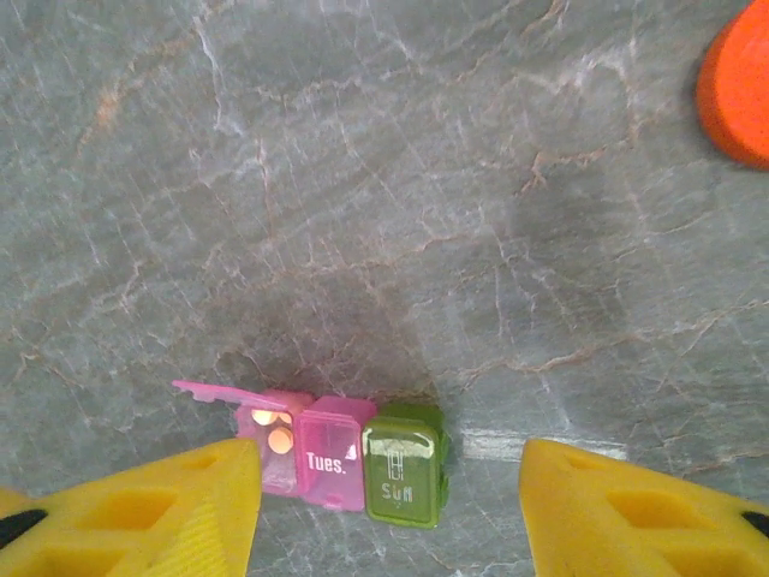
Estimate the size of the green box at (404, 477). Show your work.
Real size ≈ 4.4 cm
Opposite edges: (404, 404), (404, 525)
Apparent size = 525 - 404 = 121 px
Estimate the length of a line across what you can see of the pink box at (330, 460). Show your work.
Real size ≈ 4.3 cm
Opposite edges: (324, 506), (339, 397)
Apparent size = sqrt((339 - 324)^2 + (506 - 397)^2) = 110 px
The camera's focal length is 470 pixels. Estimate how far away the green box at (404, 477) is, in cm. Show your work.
Distance = focal length * real size / apparent size = 470 * 4.4 / 121 = 17.1 cm
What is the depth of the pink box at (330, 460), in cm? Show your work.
Distance = focal length * real size / apparent size = 470 * 4.3 / 110 = 18.4 cm
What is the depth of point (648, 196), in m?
0.151
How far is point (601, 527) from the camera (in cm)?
6.1
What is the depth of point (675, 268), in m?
0.152
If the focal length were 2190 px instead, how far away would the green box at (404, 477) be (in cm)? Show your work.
Distance = focal length * real size / apparent size = 2190 * 4.4 / 121 = 79.6 cm
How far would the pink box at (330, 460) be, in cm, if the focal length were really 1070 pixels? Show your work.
Distance = focal length * real size / apparent size = 1070 * 4.3 / 110 = 41.8 cm
